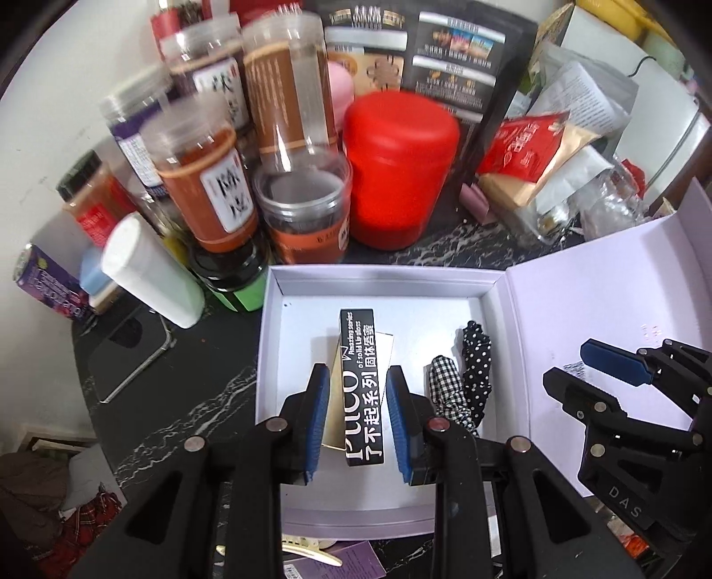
[request] Range to the black lip gloss carton seen at <362, 382>? Tell me briefly.
[reply] The depth is 18.8 centimeters.
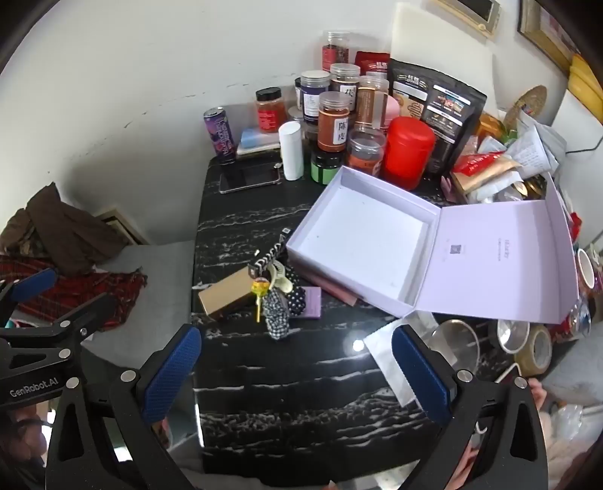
[request] Range to the black table seen at <286, 395>? Tell me briefly.
[reply] The depth is 30.8 centimeters.
